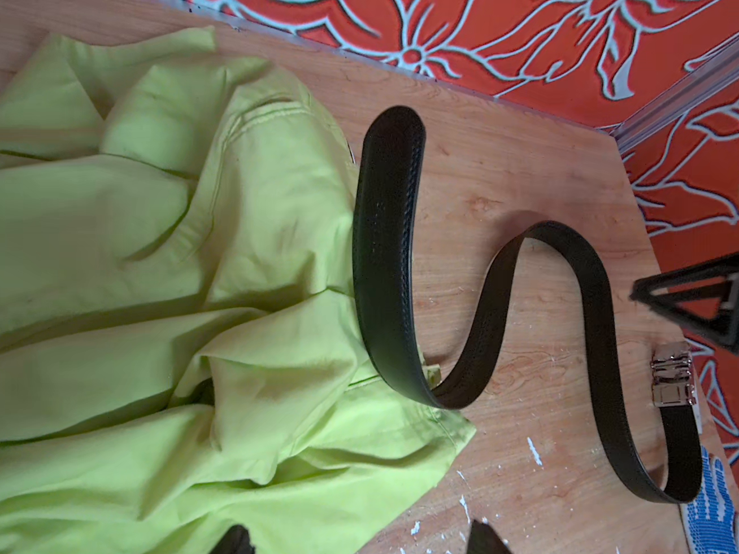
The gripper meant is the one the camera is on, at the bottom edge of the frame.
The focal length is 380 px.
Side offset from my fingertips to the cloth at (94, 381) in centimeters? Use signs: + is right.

-11.5

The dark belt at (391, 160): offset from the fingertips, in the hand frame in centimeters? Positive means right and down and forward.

1.8, -7.4, 12.5

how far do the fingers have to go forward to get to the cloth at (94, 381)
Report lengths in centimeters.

7.8

